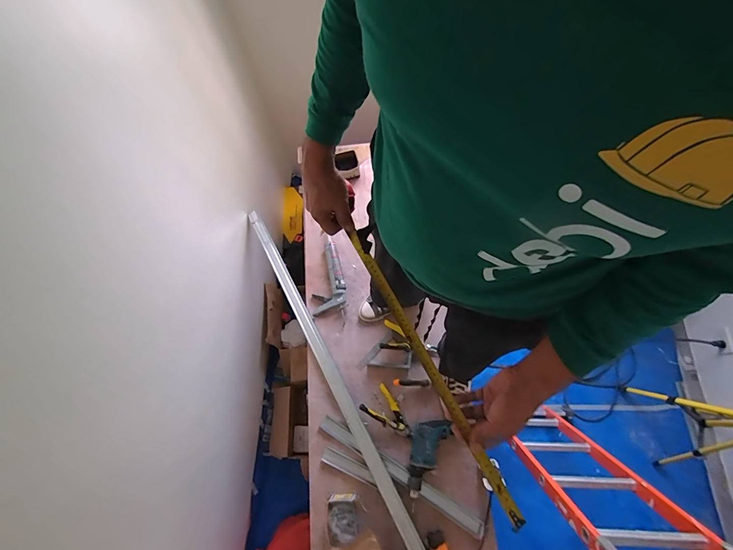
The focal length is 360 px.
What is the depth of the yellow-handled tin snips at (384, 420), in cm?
128.4
